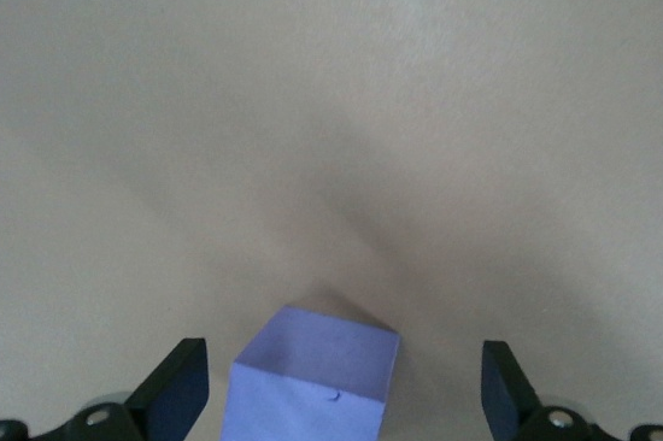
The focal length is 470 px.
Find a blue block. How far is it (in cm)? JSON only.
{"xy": [312, 376], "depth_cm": 17.8}
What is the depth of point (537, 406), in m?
0.114
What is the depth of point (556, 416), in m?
0.105
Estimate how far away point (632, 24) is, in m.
0.193
